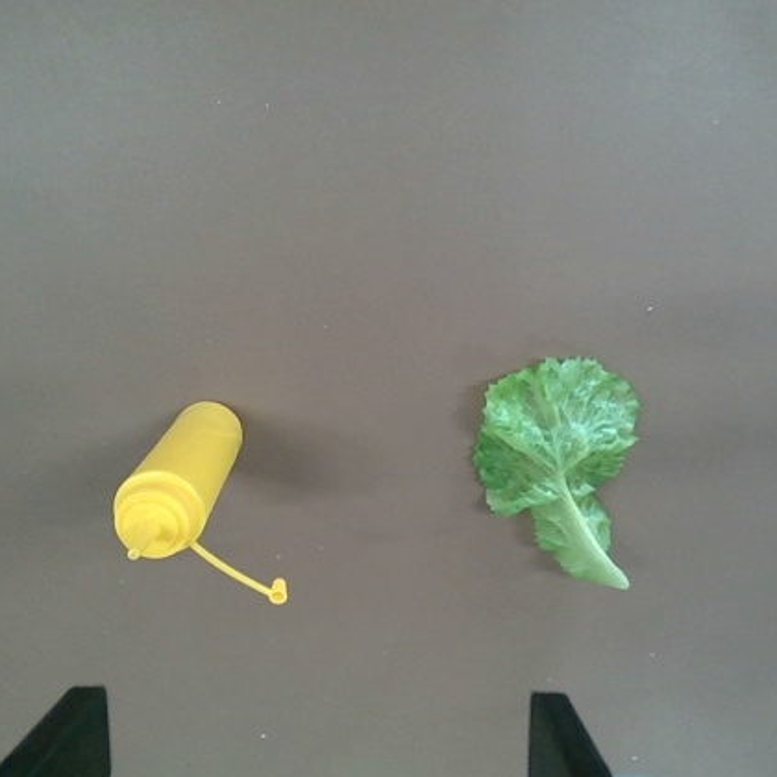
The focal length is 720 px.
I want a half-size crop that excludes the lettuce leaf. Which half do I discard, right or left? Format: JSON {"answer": "right"}
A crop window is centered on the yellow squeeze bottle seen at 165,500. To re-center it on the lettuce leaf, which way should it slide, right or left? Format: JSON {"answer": "right"}
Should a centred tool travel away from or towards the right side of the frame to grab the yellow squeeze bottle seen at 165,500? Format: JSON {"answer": "away from"}
